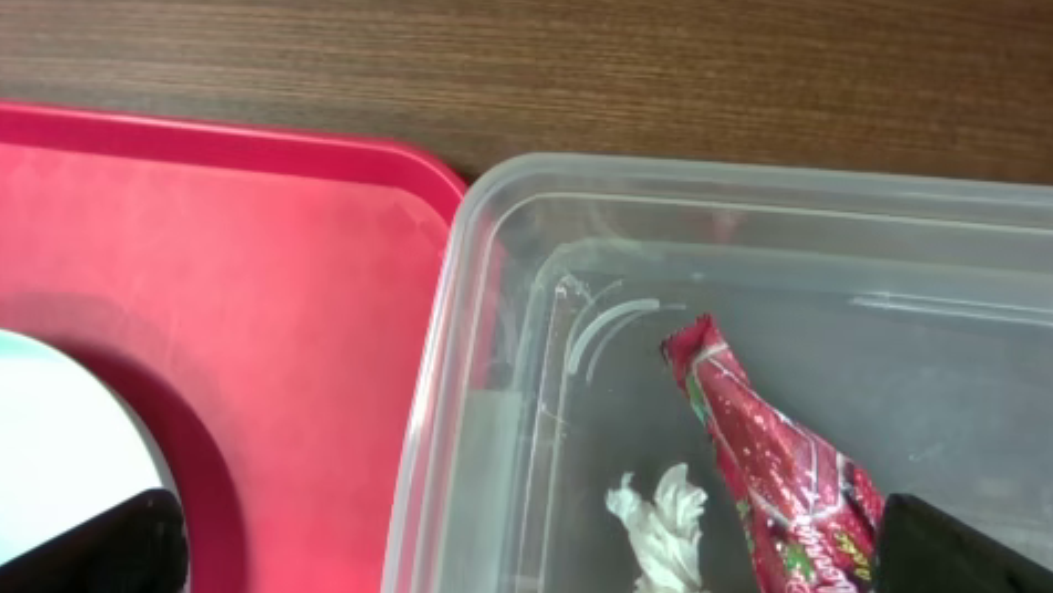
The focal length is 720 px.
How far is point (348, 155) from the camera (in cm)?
25.9
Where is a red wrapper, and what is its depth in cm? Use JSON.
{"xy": [808, 498], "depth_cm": 21.3}
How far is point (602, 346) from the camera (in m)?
0.244
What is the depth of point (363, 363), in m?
0.257
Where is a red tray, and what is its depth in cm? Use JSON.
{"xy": [213, 253], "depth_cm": 27.2}
